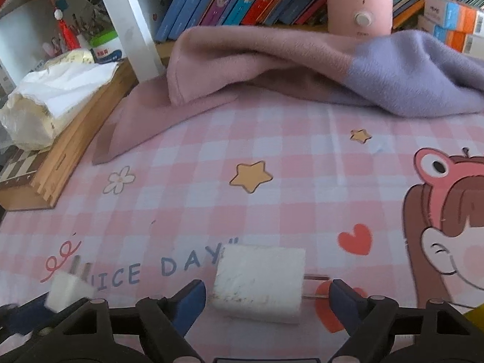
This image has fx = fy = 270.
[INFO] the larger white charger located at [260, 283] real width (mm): 45
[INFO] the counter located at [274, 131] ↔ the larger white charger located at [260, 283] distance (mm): 166
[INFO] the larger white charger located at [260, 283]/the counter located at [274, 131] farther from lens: counter
